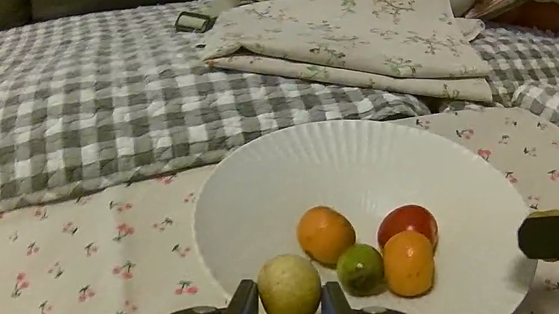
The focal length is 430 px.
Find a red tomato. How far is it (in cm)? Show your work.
Location: (409, 217)
Edge pixels: (379, 225), (437, 227)
Size in the image = √((437 - 379)² + (227 - 225)²) = 58 px
Real size ≈ 3.6 cm
Depth = focal length · real size / size in the image = 430 · 3.6 / 58 = 26.7 cm
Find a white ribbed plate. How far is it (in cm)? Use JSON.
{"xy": [361, 168], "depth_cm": 32.3}
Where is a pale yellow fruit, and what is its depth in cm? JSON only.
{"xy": [288, 279], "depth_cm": 14.3}
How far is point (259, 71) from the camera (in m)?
0.398
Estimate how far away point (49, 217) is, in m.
0.306
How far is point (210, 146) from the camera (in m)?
0.351
